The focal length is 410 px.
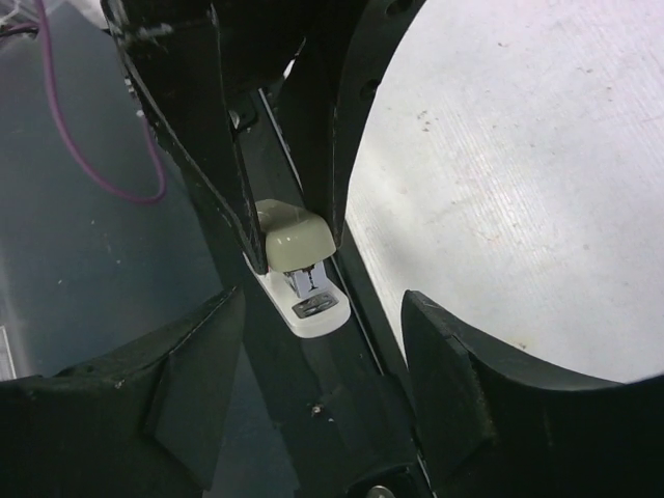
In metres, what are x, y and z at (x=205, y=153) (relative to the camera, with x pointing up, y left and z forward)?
(0.029, 0.039, 0.127)

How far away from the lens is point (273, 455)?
447 mm

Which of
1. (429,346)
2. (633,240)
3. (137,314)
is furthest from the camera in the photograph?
(137,314)

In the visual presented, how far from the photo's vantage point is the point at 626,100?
0.361 metres

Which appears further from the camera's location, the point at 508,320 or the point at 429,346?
the point at 508,320

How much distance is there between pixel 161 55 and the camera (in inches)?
3.66

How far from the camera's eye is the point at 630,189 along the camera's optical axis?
354mm

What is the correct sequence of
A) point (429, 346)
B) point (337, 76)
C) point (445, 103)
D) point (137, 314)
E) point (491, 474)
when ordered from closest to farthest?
point (491, 474)
point (429, 346)
point (337, 76)
point (445, 103)
point (137, 314)

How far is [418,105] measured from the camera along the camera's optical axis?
42.4cm

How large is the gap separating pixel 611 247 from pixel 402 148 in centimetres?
21.3

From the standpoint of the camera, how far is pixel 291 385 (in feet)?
1.466

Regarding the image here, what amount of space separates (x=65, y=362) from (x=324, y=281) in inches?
21.12

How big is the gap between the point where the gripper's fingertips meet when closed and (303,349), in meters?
0.311

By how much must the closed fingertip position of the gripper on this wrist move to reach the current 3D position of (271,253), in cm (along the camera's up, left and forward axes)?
(1.6, 2.1, 2.0)

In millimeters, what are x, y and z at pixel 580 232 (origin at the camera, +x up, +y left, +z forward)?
(13, -225, 364)

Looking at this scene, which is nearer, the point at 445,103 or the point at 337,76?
the point at 337,76

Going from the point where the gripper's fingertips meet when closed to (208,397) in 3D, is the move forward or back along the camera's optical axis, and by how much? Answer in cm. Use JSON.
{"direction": "back", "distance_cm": 4.4}

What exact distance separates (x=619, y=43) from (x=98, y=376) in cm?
47.2

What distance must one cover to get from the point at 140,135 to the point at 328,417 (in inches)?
17.08

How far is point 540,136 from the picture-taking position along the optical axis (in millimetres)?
382

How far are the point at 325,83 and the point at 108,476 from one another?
0.125 meters

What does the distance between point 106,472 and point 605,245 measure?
406 mm

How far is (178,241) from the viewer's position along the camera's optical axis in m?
0.512

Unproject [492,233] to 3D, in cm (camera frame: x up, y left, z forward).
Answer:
(1.3, -15.5, 38.9)

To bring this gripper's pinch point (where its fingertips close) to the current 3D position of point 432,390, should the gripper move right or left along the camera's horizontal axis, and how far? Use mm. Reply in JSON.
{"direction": "right", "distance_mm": 30}

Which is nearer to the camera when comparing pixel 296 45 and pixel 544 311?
pixel 296 45

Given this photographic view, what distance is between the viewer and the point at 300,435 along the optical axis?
0.438 m
